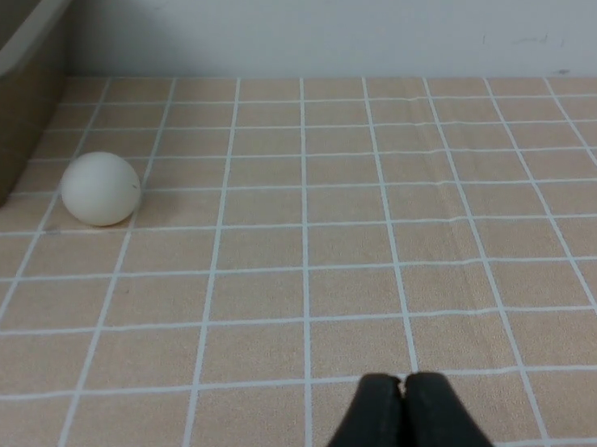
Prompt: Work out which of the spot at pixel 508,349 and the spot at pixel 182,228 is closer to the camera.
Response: The spot at pixel 508,349

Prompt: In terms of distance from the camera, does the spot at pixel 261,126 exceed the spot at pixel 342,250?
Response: Yep

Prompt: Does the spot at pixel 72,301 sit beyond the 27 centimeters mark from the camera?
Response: Yep

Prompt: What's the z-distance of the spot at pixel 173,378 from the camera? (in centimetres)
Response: 33.1 centimeters

